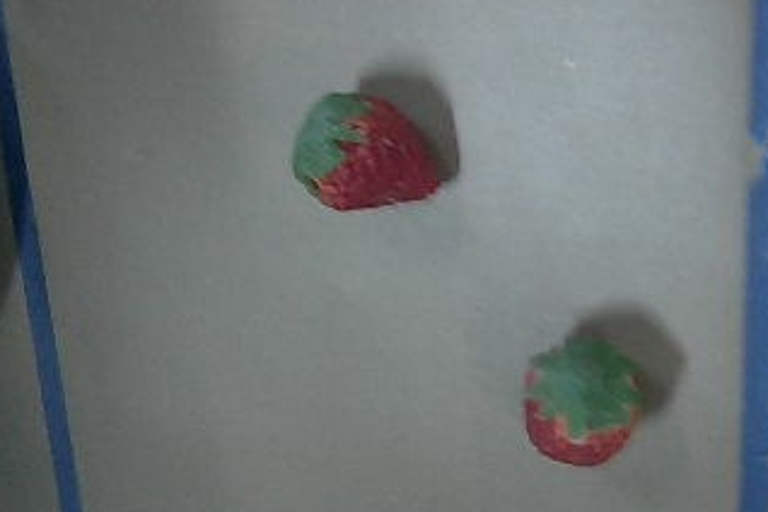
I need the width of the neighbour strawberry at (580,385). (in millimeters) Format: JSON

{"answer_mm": 29}

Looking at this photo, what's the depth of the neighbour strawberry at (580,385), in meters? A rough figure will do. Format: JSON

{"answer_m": 0.28}

